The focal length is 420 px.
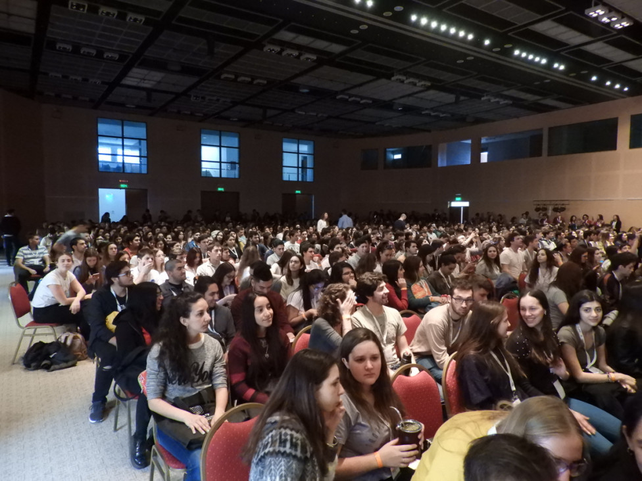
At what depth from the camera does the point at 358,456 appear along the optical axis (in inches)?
80.9

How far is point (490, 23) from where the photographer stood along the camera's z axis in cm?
955

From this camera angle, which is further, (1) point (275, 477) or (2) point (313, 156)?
(2) point (313, 156)

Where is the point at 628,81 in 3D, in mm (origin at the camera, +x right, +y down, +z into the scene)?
(10615, -5506, 14539)

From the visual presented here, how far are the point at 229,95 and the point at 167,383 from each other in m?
15.6

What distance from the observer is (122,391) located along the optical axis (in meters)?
3.57

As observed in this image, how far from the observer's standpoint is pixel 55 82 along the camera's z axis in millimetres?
14914

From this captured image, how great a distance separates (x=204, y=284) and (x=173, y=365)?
142cm

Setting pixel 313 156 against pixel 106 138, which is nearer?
pixel 106 138

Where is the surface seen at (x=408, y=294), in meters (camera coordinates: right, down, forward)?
(1.15, 0.70, 5.53)

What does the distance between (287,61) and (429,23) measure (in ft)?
15.2

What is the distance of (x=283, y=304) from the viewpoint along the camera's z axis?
3887 mm

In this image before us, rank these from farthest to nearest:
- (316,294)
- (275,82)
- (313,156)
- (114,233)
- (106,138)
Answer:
(313,156), (106,138), (275,82), (114,233), (316,294)

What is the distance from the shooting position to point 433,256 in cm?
762

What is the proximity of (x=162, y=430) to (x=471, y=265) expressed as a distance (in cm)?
587

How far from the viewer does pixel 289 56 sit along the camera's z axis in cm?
1188

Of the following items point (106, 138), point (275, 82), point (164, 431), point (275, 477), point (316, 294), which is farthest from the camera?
point (106, 138)

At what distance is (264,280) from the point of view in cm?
414

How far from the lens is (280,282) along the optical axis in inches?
217

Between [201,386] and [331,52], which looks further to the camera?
[331,52]

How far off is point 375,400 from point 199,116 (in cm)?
2081

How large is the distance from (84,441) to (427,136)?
77.1ft

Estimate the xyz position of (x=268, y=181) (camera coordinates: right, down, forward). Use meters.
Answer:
(-3.11, -3.54, 25.02)
